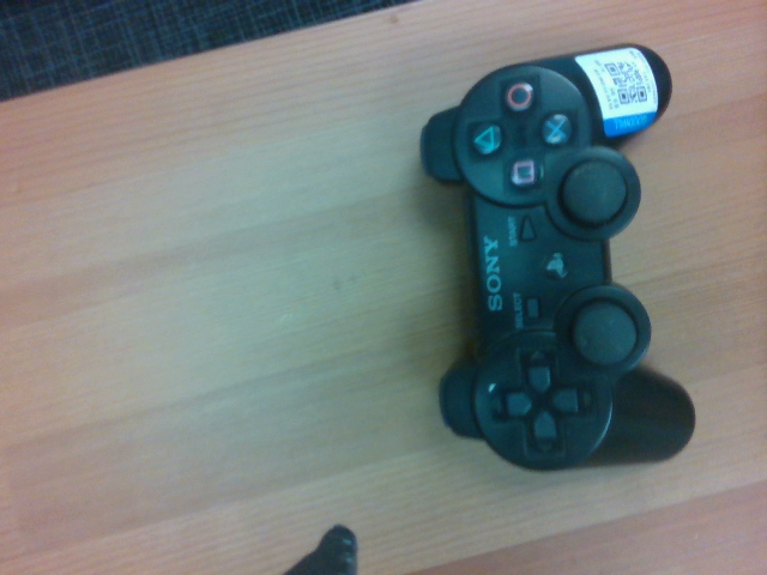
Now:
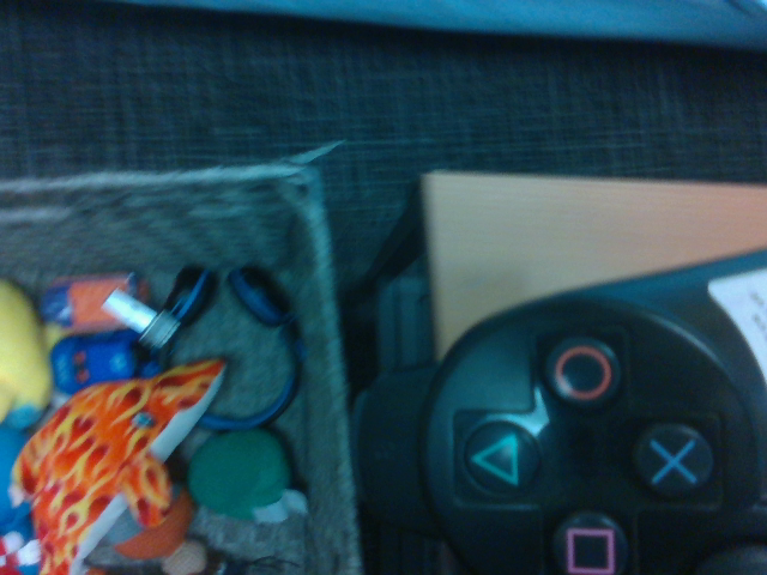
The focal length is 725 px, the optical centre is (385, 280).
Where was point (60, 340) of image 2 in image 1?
out of view
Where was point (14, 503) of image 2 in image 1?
out of view
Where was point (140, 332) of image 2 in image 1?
out of view
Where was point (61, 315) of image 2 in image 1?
out of view
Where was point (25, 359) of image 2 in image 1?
out of view
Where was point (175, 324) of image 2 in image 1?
out of view
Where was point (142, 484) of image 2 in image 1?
out of view
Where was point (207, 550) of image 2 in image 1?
out of view
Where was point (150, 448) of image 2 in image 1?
out of view
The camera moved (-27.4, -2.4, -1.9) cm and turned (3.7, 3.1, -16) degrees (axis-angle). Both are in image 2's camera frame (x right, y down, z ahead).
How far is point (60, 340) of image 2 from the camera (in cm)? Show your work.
Match in image 1: out of view, so can't triangulate
Estimated depth ≈ 63.0 cm
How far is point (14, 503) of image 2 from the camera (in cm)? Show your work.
Match in image 1: out of view, so can't triangulate
Estimated depth ≈ 59.6 cm
